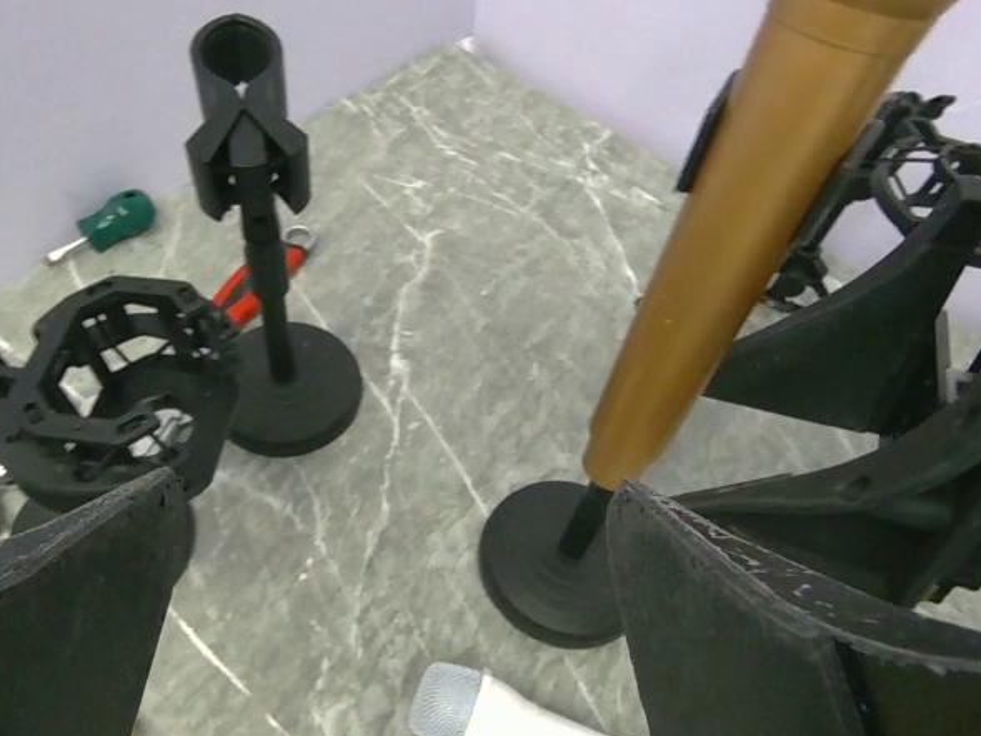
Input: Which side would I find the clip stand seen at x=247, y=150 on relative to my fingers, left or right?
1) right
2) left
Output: 2
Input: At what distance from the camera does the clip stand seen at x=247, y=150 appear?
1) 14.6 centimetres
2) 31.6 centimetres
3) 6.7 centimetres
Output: 2
